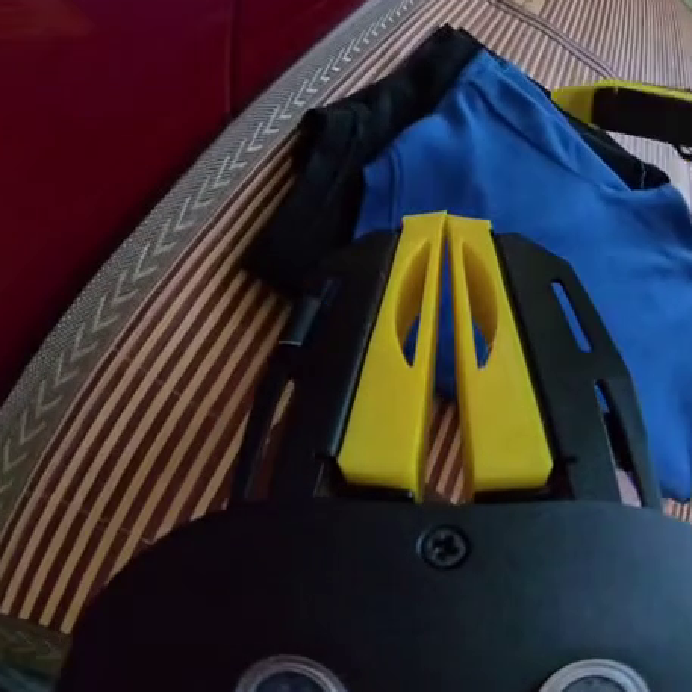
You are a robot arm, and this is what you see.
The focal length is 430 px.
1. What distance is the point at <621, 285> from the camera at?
Approx. 15.9 inches.
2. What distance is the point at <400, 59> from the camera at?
Approx. 16.0 inches.
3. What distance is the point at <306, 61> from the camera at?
Approx. 11.2 inches.
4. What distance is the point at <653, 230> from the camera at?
Approx. 16.3 inches.
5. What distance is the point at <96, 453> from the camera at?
Approx. 11.0 inches.
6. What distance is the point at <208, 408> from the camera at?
Approx. 12.3 inches.
